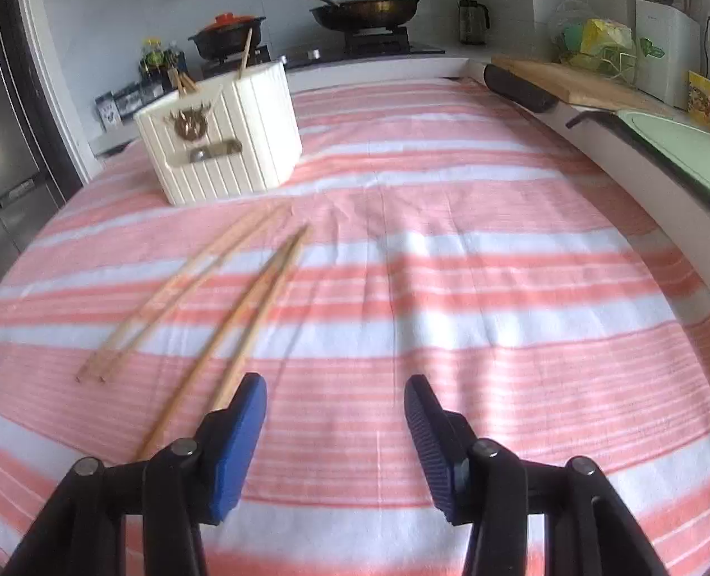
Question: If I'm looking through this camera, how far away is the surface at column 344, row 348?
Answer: 0.197 metres

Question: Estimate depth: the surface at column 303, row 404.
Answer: 0.172 metres

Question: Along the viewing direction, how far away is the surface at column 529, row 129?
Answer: 0.409 metres

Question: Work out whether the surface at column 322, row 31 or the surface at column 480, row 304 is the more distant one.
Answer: The surface at column 322, row 31

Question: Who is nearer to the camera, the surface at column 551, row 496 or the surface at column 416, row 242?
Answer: The surface at column 551, row 496

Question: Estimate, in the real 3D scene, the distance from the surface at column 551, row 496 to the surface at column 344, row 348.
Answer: 0.145 metres

